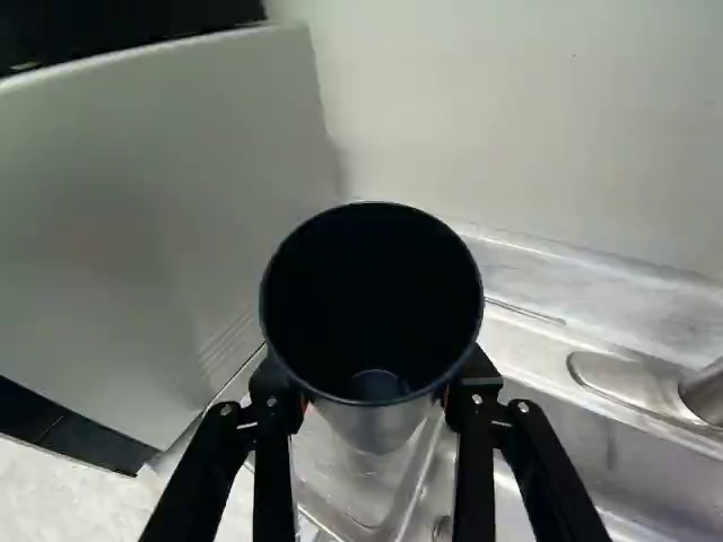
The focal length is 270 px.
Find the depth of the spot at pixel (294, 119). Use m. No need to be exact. 0.28 m, roughly.
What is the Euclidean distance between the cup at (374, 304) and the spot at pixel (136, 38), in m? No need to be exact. It comes to 0.24 m.
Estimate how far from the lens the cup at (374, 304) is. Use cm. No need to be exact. Roughly 17 cm from the viewpoint.
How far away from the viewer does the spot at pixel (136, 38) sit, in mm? It's 175 mm away.
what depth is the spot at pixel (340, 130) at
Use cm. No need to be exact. 40 cm or so.
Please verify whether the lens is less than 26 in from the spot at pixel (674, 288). Yes.
